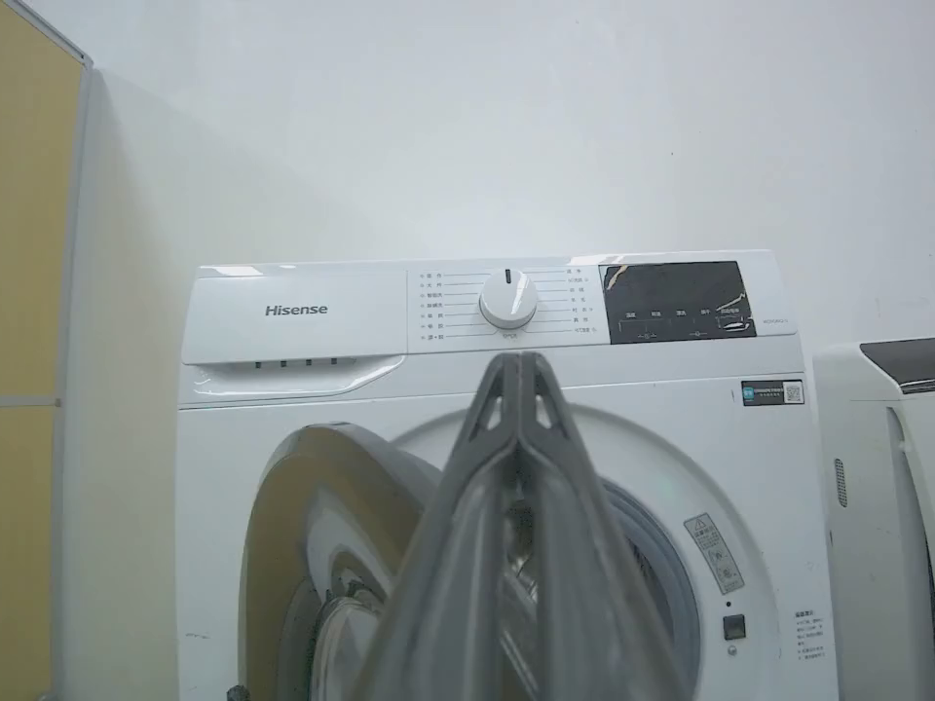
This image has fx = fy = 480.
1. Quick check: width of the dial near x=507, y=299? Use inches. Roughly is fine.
roughly 2 in
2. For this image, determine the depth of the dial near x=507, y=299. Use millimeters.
roughly 466 mm
